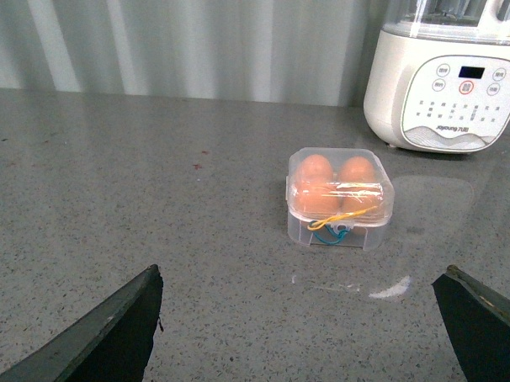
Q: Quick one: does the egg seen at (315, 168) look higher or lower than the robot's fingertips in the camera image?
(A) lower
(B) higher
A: B
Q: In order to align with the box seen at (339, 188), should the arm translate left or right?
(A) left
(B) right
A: B
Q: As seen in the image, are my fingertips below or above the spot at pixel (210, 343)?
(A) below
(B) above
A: B
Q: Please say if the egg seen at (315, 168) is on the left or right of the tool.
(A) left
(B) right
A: B
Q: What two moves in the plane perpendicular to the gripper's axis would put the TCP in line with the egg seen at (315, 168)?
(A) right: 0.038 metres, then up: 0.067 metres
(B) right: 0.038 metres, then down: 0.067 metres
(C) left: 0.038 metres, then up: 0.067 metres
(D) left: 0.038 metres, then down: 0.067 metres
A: B
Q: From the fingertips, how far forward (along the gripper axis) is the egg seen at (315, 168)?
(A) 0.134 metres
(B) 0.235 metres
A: B
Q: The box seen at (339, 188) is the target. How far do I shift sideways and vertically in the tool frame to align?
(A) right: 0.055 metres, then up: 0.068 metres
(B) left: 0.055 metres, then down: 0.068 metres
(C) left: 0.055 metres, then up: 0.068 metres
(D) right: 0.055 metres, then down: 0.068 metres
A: D
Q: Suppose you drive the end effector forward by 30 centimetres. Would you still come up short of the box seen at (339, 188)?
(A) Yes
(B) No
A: B
